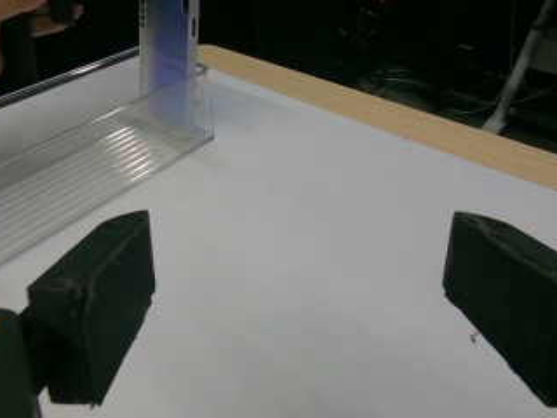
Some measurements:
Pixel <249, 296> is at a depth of 0.249 m.
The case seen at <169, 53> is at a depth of 0.352 m.
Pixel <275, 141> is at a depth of 0.379 m.
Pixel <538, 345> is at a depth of 0.069 m.
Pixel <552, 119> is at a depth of 1.628 m.
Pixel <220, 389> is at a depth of 0.206 m.
